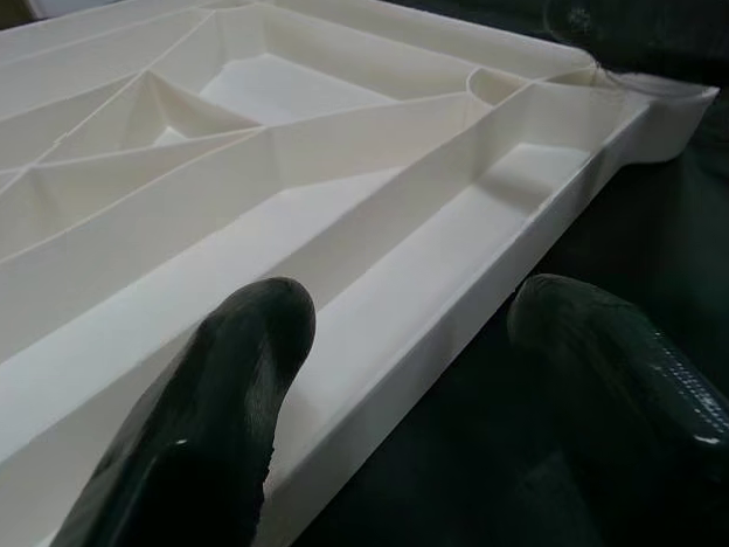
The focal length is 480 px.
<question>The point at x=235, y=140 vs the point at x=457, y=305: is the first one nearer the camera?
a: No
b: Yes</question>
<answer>a</answer>
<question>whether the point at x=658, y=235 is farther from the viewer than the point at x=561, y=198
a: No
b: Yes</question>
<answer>b</answer>
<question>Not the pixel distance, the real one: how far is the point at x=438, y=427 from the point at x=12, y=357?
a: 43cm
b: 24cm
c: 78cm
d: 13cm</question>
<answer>d</answer>
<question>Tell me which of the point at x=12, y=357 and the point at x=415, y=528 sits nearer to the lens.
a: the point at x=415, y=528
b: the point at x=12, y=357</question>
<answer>a</answer>
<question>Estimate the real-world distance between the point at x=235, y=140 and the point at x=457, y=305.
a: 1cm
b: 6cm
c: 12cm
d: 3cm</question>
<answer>c</answer>
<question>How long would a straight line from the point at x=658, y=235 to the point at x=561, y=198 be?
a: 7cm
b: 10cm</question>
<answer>a</answer>
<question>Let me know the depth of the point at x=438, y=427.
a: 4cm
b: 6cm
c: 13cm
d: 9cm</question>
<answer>c</answer>
